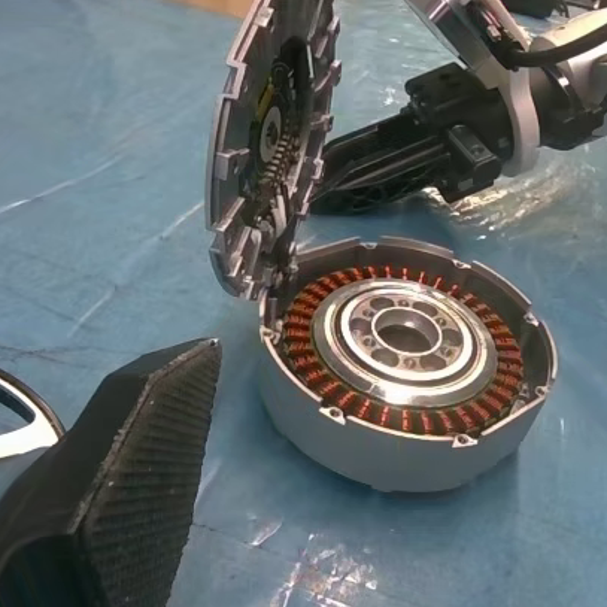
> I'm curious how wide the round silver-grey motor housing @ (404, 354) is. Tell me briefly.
Around 3.5 inches, I'd say.
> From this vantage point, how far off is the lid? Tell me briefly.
Approximately 6.3 inches.
